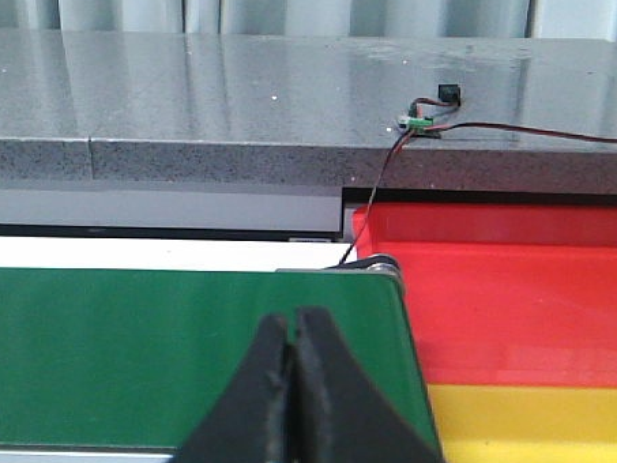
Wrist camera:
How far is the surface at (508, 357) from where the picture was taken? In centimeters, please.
It's roughly 45.8 cm from the lens.
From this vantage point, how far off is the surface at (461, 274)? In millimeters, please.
562 mm, roughly.
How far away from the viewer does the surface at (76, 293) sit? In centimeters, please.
The depth is 39.0 cm.
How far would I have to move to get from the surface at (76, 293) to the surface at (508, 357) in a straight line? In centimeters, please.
Best guess: 27.9 cm.
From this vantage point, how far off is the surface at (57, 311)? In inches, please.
Close to 14.7 in.
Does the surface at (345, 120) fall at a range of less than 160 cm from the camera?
yes
